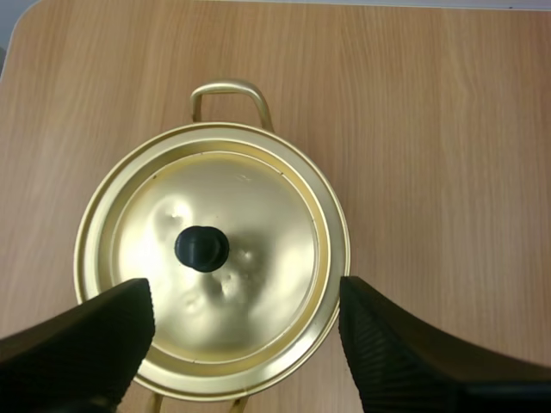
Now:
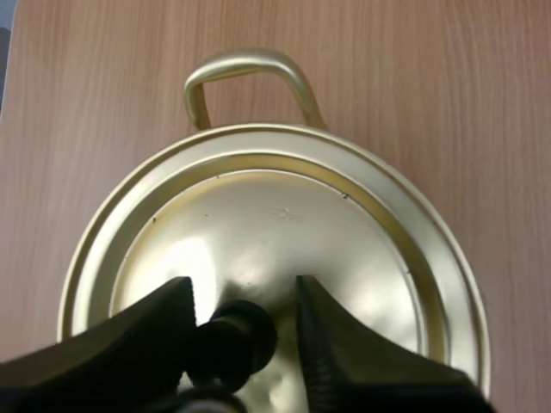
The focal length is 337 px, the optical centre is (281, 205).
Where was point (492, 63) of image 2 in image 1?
[365, 130]
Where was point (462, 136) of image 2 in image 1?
[348, 170]
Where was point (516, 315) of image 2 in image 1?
[375, 277]
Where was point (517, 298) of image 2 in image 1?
[376, 266]
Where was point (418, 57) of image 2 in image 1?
[324, 122]
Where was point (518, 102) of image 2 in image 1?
[378, 153]
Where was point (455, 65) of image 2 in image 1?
[345, 129]
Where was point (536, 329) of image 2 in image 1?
[386, 285]
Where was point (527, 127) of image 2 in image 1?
[382, 167]
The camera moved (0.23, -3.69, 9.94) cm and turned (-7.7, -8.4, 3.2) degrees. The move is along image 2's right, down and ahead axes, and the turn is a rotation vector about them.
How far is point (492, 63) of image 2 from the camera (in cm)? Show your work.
In image 1: (365, 130)
Lens distortion: small
Without the rotation = (365, 130) rotated by (7.7, 8.4, -3.2) degrees = (419, 69)
Disparity in x = 419 - 492 = -73 px
Pixels from centre = 419 - 281 = 138 px
Depth = (focal length · move right - pixels from centre · move ahead) / disparity = (337 · 0.23 - 138 · 9.94) / (-73) = (77.51 - 1371.72) / (-73) = -1294.21 / (-73) = 17.7 cm
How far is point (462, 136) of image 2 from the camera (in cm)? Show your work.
In image 1: (348, 170)
Lens distortion: small
Without the rotation = (348, 170) rotated by (7.7, 8.4, -3.2) degrees = (400, 115)
Disparity in x = 400 - 462 = -62 px
Pixels from centre = 400 - 281 = 119 px
Depth = (focal length · move right - pixels from centre · move ahead) / disparity = (337 · 0.23 - 119 · 9.94) / (-62) = (77.51 - 1182.86) / (-62) = -1105.35 / (-62) = 17.8 cm
